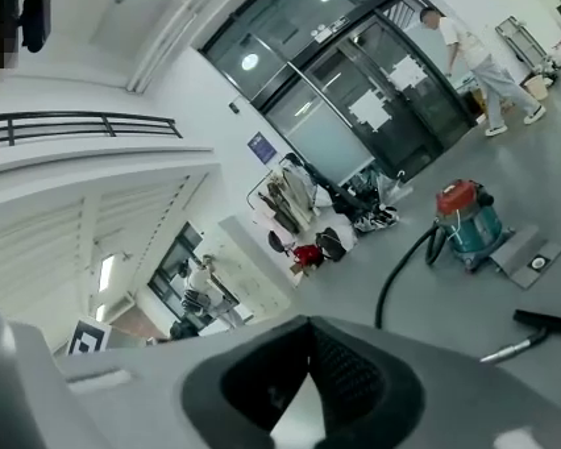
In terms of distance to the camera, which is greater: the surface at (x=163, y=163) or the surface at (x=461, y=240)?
surface at (x=163, y=163)
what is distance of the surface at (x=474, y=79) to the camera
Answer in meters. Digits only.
1.87
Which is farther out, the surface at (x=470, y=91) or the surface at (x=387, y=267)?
surface at (x=470, y=91)
